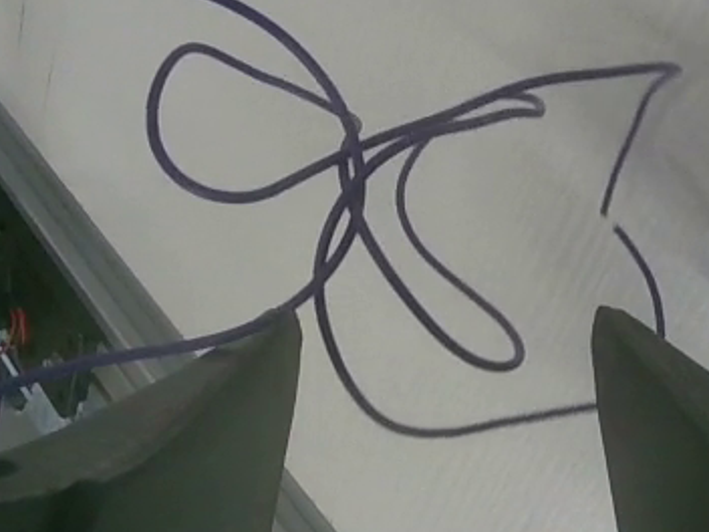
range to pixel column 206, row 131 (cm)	33
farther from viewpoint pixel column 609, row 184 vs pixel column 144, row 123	pixel column 144, row 123
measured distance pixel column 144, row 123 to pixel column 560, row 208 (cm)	22
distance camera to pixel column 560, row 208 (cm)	21
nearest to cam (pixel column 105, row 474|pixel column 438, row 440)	pixel column 105, row 474
